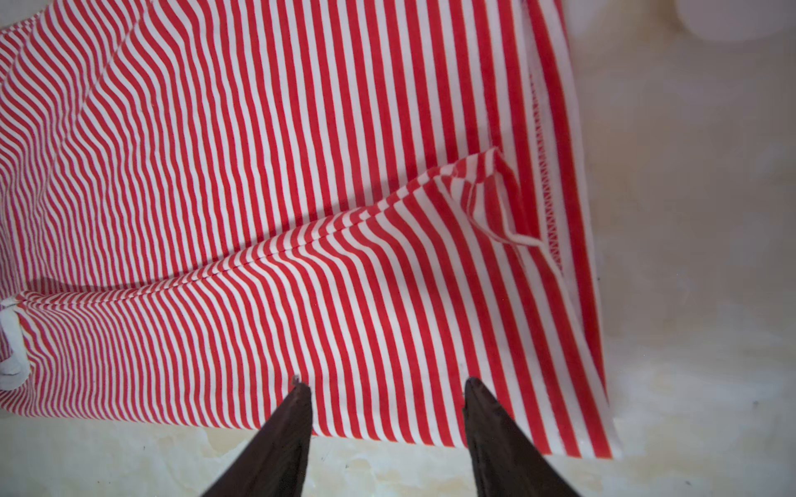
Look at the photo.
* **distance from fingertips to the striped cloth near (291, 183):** 4.5 in
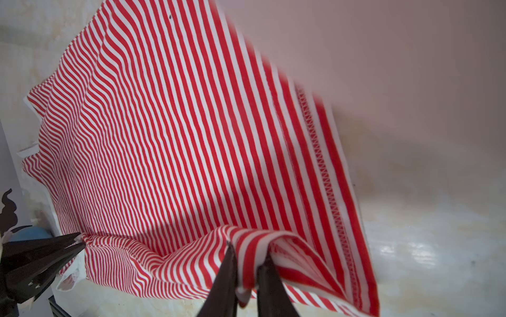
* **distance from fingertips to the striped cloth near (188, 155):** 4.1 in
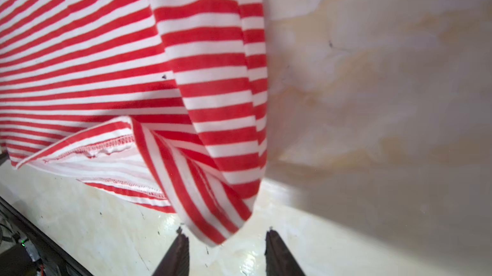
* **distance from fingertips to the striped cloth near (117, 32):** 4.8 in
